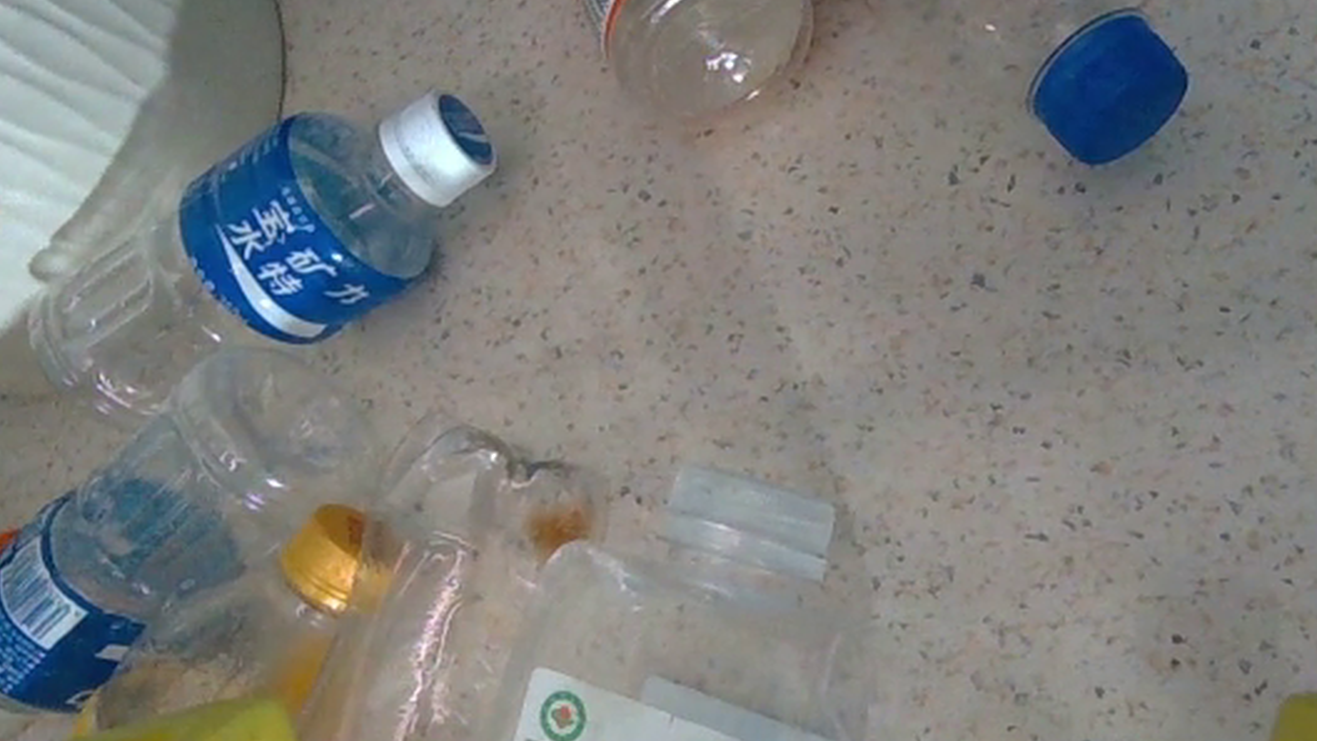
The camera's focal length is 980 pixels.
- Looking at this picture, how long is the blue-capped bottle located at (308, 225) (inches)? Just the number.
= 6.3
